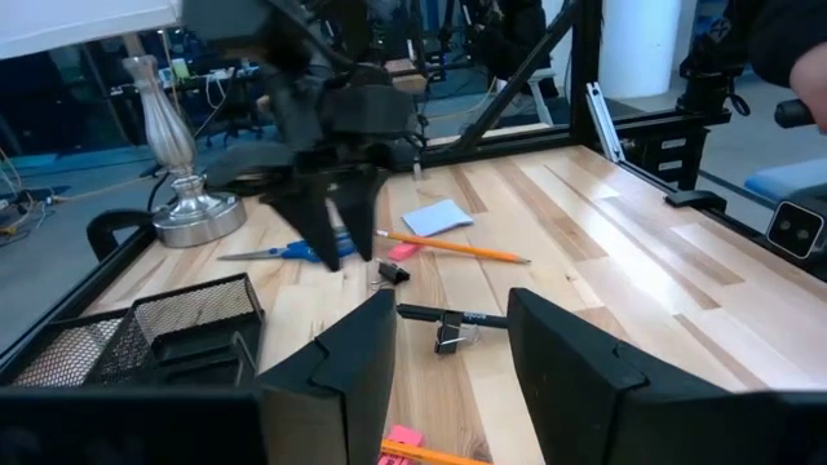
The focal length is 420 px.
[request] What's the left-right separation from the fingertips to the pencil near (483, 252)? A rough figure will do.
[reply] Approximately 6 centimeters to the right.
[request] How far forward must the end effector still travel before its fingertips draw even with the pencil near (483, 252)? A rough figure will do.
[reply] 33 centimeters or so.
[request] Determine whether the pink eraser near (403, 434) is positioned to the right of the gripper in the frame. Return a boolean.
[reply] False
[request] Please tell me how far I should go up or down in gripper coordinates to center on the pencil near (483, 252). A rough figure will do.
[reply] Move 12 centimeters down.
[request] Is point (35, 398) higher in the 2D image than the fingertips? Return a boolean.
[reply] False.
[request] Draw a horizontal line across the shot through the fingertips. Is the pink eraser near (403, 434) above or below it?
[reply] In the shot, the pink eraser near (403, 434) is below the fingertips.
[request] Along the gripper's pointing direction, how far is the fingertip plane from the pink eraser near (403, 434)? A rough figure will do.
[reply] Around 11 centimeters to go.
